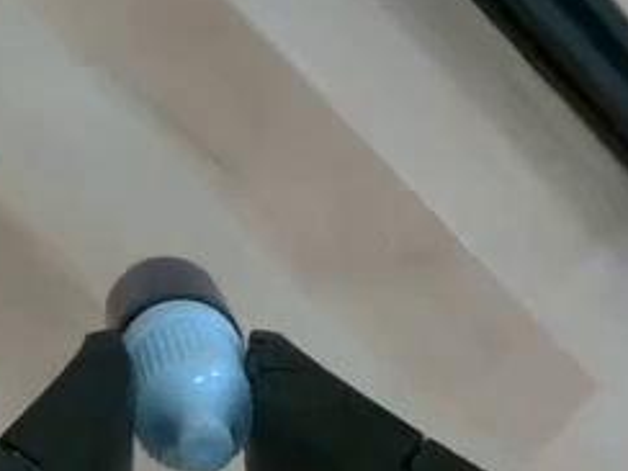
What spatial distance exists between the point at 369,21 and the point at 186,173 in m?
0.070

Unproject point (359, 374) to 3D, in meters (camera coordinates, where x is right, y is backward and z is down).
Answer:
(0.012, -0.258, 0.041)

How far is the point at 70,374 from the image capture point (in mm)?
90

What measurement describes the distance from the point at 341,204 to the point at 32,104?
9.4 cm

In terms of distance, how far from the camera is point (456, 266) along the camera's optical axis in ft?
0.873

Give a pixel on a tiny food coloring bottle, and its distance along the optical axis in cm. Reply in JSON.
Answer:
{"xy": [184, 397], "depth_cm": 9.6}

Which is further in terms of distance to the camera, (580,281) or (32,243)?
(580,281)

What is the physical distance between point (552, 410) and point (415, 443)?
8.28 inches

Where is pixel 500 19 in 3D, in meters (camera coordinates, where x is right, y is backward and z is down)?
(0.053, -0.265, -0.063)

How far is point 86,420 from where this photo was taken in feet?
0.253

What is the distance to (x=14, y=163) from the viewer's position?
22.3cm

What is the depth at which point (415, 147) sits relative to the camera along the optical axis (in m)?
0.261

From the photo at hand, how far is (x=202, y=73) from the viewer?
0.239m

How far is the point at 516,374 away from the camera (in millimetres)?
274

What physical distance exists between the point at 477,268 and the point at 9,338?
0.140 m

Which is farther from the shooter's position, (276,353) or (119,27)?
(119,27)

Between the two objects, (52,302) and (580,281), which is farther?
(580,281)

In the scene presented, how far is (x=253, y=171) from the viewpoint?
0.245 m
